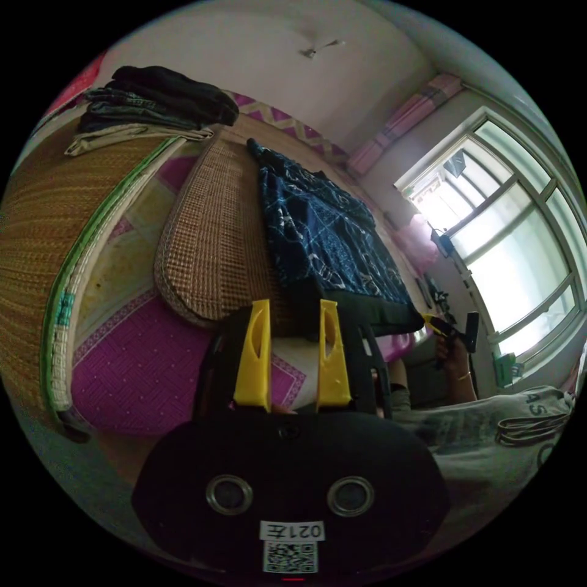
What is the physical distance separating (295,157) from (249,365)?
3.631 feet

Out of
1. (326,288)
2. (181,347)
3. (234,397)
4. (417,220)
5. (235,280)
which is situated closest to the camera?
(234,397)

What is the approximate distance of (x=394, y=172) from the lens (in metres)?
1.494

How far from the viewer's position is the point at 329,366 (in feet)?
0.242

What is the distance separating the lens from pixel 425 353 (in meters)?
1.184

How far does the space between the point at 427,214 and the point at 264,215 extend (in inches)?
80.97

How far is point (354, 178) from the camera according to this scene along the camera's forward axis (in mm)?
1845

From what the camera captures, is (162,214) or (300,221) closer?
(162,214)

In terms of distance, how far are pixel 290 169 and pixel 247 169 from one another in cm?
18.6

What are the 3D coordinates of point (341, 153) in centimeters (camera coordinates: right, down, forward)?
(57.7, -192.6, 175.8)

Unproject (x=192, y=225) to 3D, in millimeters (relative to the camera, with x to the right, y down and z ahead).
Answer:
(-153, -107, 210)

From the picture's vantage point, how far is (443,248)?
1.160m

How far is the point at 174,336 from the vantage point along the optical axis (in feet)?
0.501

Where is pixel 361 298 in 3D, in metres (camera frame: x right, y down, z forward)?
(0.140, 0.000, 0.363)

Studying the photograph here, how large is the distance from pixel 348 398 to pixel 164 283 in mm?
192

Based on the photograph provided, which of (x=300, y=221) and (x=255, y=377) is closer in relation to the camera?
(x=255, y=377)

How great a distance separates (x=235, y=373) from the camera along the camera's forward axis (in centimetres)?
7.0

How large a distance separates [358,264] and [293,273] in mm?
276

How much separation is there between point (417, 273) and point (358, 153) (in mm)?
1736

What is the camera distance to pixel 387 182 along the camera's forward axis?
156.5 cm

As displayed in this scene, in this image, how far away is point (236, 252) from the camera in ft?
0.787

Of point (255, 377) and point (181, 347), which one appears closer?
point (255, 377)

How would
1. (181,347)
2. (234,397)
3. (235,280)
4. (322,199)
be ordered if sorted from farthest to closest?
1. (322,199)
2. (235,280)
3. (181,347)
4. (234,397)
